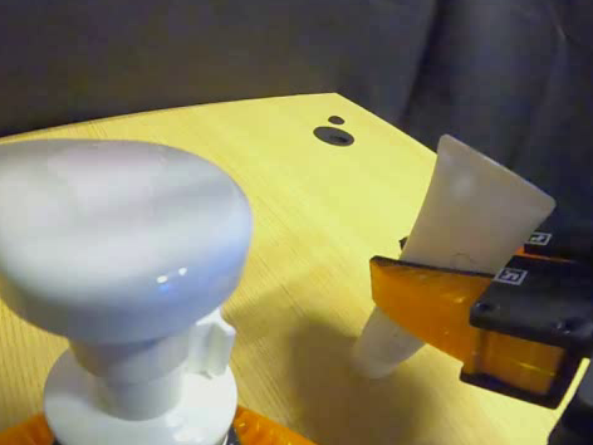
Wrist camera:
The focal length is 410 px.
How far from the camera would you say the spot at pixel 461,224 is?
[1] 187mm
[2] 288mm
[1] 187mm
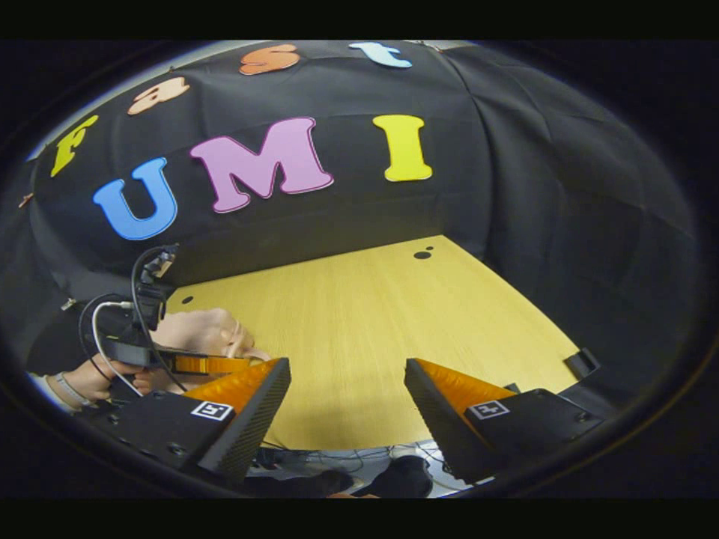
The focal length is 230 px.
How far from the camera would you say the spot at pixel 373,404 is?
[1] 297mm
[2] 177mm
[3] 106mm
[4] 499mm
[1] 297mm
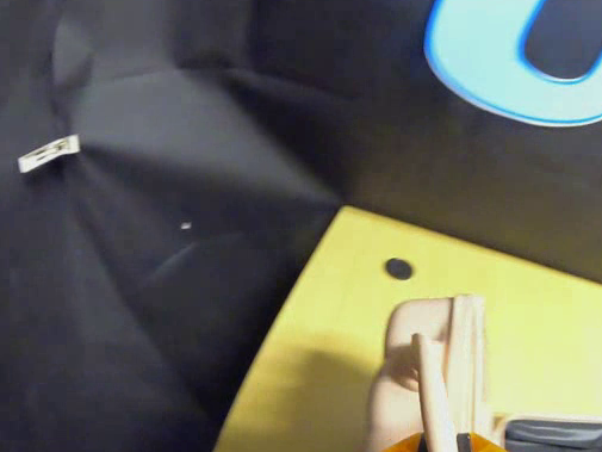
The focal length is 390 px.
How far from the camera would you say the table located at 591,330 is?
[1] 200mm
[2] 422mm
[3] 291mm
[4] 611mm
[2] 422mm
